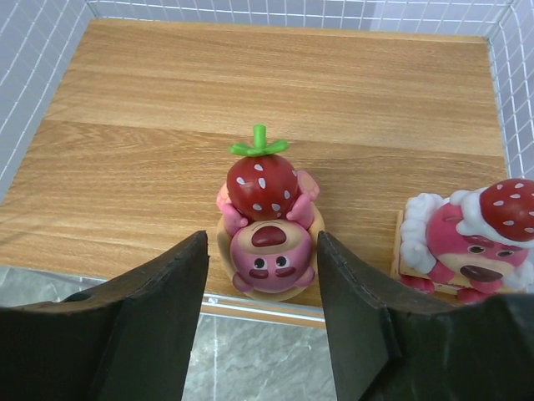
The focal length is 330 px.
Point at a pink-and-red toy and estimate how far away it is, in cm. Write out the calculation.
Position in the image: (271, 223)
Opposite edges: (270, 144), (270, 300)
Span in pixels = 300 − 144 = 156 px
Real span ≈ 7.0 cm
Distance from the camera = focal length × real span ÷ span in pixels = 330 × 7.0 ÷ 156 = 14.8 cm
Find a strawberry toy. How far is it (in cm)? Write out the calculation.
Position in the image: (262, 181)
Opposite edges: (227, 178), (293, 168)
Span in pixels = √((293 − 227)² + (178 − 168)²) = 67 px
Real span ≈ 2.8 cm
Distance from the camera = focal length × real span ÷ span in pixels = 330 × 2.8 ÷ 67 = 13.8 cm
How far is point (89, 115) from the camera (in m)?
0.212
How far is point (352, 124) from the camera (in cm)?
19.9
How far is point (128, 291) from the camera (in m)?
0.080
